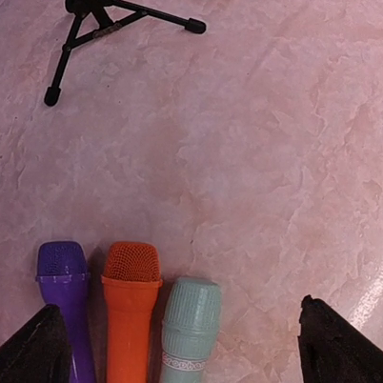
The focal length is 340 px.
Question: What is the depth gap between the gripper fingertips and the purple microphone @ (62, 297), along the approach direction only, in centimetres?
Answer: Around 11.1 centimetres.

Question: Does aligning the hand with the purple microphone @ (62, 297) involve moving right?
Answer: No.

